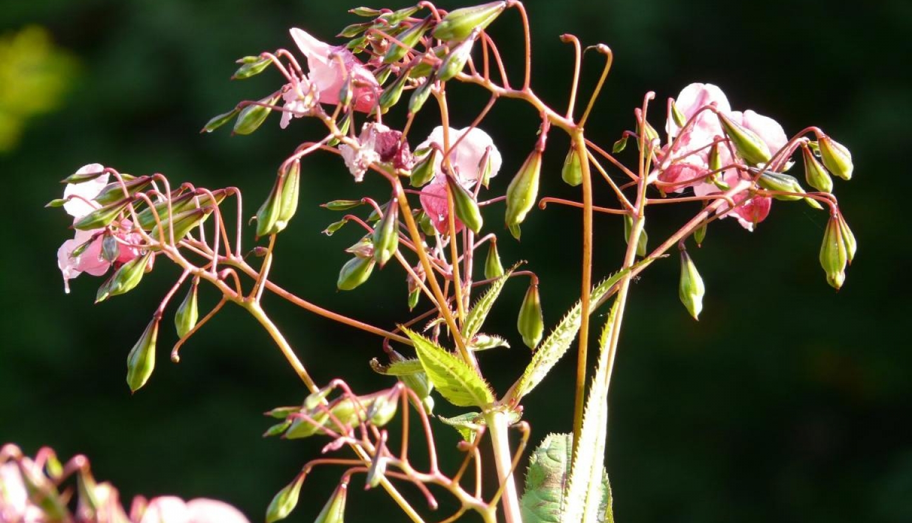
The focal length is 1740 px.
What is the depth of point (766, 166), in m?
0.447
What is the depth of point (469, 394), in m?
0.428
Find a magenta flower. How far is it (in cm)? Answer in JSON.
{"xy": [700, 143], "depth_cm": 48.1}
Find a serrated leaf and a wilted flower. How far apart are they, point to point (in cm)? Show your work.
Serrated leaf: pixel (561, 339), depth ≈ 43.1 cm
Wilted flower: pixel (93, 235), depth ≈ 44.5 cm
Difference across the image ≈ 12.1 cm
Depth difference = 44.5 − 43.1 = 1.4 cm
Straight-line distance = √(difference across the image² + depth difference²) = √(12.1² + 1.4²) = 12.2 cm
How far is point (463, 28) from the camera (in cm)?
40.5
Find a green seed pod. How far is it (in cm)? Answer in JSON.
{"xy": [523, 190], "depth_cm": 42.1}
